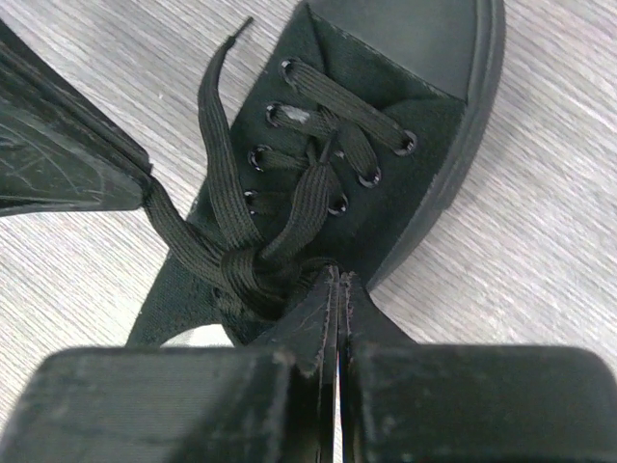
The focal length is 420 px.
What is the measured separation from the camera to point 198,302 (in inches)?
6.02

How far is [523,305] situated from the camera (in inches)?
6.91

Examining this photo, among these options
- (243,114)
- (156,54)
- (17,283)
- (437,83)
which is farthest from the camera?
(17,283)

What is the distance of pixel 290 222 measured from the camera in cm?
13.6

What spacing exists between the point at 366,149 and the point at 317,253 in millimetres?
43

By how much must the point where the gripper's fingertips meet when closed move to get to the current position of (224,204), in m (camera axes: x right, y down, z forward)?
(-0.038, -0.026, -0.010)

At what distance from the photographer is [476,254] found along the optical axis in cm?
17.8

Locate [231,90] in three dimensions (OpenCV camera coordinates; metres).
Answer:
(-0.035, -0.066, 0.199)

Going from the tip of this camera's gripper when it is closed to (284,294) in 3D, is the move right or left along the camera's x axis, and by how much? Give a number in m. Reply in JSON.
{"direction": "left", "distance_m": 0.019}

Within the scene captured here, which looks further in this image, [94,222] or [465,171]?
[94,222]

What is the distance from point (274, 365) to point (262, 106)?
131mm

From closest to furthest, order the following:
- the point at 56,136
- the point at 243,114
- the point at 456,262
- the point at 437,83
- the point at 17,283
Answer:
the point at 56,136, the point at 437,83, the point at 243,114, the point at 456,262, the point at 17,283

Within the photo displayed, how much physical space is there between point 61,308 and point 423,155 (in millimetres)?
210

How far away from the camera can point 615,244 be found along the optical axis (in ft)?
0.535

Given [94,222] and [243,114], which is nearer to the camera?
[243,114]

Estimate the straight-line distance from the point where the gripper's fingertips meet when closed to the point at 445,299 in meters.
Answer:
0.063

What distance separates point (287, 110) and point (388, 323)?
0.086 metres

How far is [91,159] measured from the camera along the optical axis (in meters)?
0.120

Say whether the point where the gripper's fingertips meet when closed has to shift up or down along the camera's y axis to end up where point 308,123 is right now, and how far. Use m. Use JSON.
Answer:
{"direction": "up", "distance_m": 0.055}

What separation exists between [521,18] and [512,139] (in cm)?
4.9

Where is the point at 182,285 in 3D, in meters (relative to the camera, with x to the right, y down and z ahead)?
(-0.045, 0.020, 0.155)

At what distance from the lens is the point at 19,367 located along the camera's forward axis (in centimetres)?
25.1

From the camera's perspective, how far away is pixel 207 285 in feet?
0.496

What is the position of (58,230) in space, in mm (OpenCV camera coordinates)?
(-132, -1, 234)

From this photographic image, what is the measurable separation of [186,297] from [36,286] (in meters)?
0.136

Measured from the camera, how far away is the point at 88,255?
0.756 feet

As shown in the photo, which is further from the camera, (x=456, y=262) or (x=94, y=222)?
(x=94, y=222)
